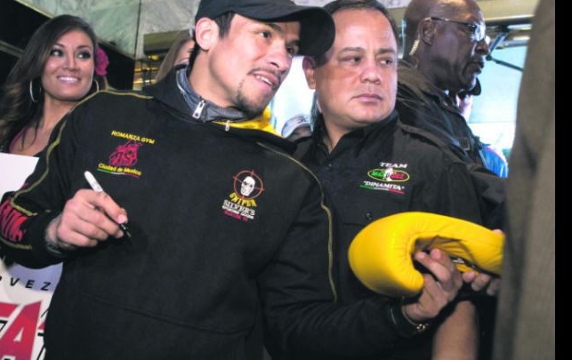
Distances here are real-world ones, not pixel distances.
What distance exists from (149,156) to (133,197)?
0.34 ft

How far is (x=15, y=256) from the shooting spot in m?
1.41

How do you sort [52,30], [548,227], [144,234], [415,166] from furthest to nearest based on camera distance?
[52,30] > [415,166] > [144,234] > [548,227]

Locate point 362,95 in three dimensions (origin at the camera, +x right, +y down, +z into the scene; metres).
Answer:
(0.21, -0.23, 1.74)

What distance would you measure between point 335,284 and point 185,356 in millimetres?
384

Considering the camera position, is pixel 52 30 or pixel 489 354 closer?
pixel 489 354

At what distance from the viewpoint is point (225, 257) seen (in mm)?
1322

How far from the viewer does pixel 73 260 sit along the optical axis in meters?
1.36

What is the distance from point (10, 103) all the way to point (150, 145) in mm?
1561

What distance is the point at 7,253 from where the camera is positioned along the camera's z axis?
1435 millimetres

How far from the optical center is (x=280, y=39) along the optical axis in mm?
1540

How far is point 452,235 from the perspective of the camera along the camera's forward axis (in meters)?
1.14

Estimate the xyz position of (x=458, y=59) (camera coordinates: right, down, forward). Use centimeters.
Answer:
(74, -52, 271)

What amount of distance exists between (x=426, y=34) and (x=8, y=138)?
184cm

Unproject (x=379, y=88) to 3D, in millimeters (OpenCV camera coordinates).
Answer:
(256, -252, 1738)

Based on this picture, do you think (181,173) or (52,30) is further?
(52,30)

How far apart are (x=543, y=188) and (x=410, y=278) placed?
0.63 metres

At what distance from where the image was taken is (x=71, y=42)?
111 inches

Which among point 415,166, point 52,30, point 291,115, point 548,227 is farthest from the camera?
point 291,115

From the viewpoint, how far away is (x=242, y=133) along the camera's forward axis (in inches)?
56.7

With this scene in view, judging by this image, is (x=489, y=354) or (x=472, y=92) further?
(x=472, y=92)

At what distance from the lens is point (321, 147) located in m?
1.83

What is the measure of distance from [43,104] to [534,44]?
8.44 feet
